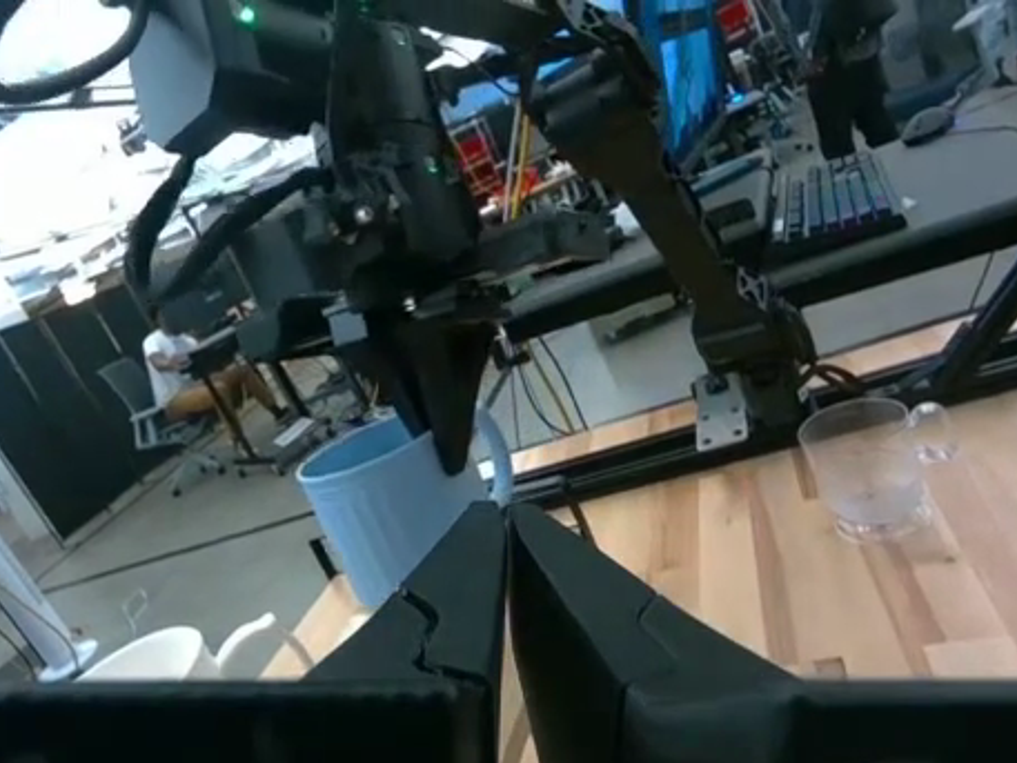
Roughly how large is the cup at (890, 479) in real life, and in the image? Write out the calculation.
Physical size ≈ 11.0 cm
Opposite edges: (864, 400), (908, 531)
Size in the image = √((908 − 864)² + (531 − 400)²) = 138 px
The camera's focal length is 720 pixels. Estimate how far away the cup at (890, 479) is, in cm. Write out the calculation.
Distance from the camera = focal length × physical size ÷ size in the image = 720 × 11.0 ÷ 138 = 57.4 cm
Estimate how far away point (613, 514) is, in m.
0.725
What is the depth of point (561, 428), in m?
1.434
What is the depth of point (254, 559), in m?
3.524
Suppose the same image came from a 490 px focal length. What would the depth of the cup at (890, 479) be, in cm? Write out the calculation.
Distance from the camera = focal length × physical size ÷ size in the image = 490 × 11.0 ÷ 138 = 39.1 cm
